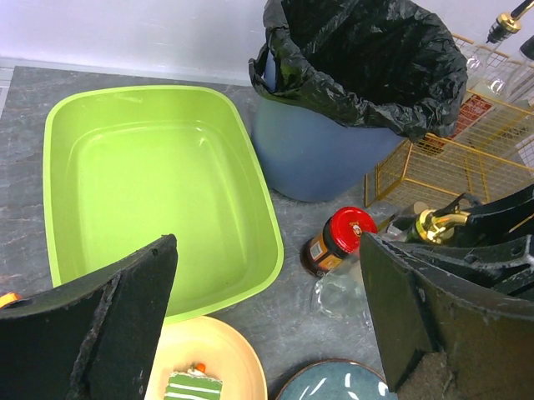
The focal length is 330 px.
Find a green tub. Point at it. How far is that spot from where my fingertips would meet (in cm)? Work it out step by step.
Where the fingertips would meet: at (266, 243), depth ≈ 14.9 cm
Green tub: at (147, 162), depth ≈ 53.8 cm
Forward = object depth - fingertip depth = 53.8 - 14.9 = 38.9 cm
Right of the fingertips ≈ -20.4 cm
Down from the fingertips ≈ -8.2 cm
Distance = √(forward² + right² + down²) = √(38.9² + (-20.4)² + (-8.2)²) = 44.7 cm
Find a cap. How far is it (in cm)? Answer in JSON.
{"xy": [349, 221], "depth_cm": 42.8}
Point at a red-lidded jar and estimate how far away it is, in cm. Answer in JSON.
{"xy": [325, 250], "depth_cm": 45.0}
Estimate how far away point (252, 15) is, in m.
0.583
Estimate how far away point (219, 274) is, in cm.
48.7
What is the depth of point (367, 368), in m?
0.453
